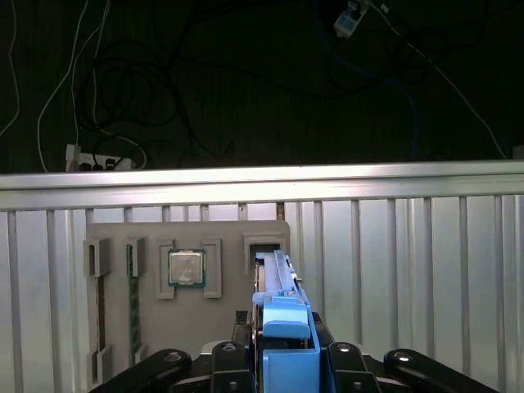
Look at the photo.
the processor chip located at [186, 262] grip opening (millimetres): 35
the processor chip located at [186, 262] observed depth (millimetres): 320
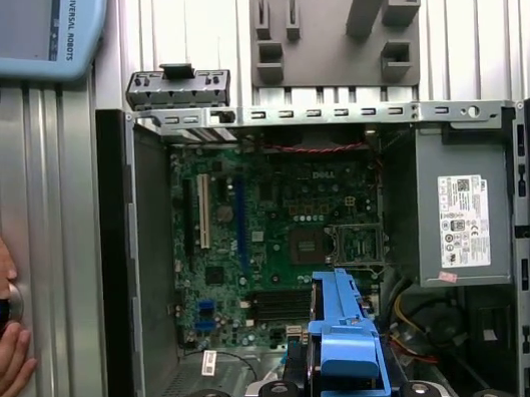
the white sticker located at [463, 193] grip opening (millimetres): 41
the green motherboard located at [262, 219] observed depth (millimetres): 470
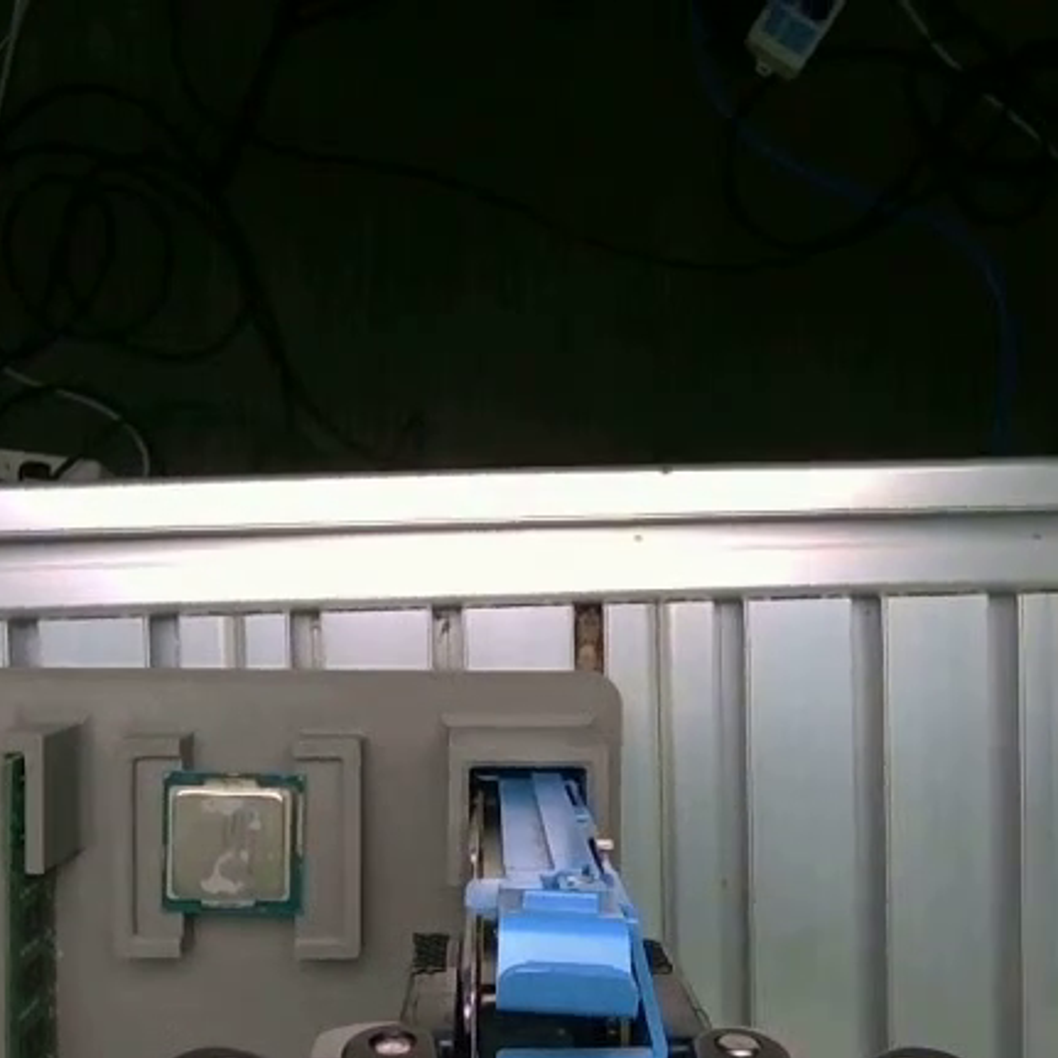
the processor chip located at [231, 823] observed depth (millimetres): 254
